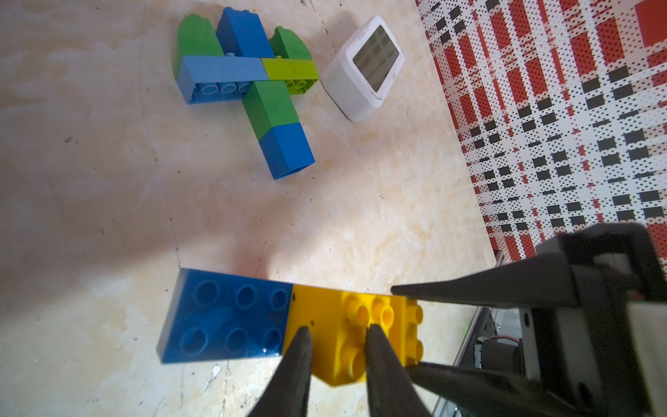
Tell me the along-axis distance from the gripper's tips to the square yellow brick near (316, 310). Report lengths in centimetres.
0.9 centimetres.

